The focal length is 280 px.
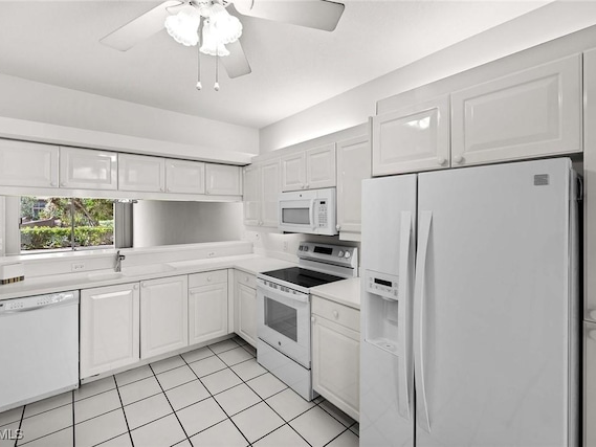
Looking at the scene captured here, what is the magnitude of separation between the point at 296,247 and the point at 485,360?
2.23 m

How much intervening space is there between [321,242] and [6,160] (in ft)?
9.07

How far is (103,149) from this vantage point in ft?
8.58

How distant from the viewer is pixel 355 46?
6.76 feet

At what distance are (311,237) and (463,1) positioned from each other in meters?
2.17

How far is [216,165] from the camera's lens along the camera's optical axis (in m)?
3.40

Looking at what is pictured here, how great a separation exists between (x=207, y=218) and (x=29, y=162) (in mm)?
1818

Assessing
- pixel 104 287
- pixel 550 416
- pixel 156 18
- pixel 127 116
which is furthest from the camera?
pixel 127 116

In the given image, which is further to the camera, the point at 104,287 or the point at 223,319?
the point at 223,319

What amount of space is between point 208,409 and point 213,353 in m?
0.90

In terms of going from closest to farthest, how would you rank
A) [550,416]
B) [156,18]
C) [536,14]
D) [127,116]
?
[550,416], [156,18], [536,14], [127,116]

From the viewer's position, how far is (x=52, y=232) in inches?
109

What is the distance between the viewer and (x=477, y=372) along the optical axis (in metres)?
1.20

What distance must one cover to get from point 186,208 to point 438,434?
3.18 meters

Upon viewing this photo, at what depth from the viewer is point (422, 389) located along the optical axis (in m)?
1.33

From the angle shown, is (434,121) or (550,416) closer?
(550,416)

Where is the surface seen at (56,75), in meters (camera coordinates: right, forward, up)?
(-2.08, 2.35, 1.27)

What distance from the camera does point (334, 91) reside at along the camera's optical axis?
281 centimetres

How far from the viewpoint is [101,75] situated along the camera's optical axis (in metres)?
2.38

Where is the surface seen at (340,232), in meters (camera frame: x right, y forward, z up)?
(0.36, 2.41, -0.08)

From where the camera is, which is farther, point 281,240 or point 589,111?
point 281,240

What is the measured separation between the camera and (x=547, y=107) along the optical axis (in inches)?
47.7

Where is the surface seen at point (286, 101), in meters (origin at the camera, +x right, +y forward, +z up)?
(-0.13, 3.02, 1.30)
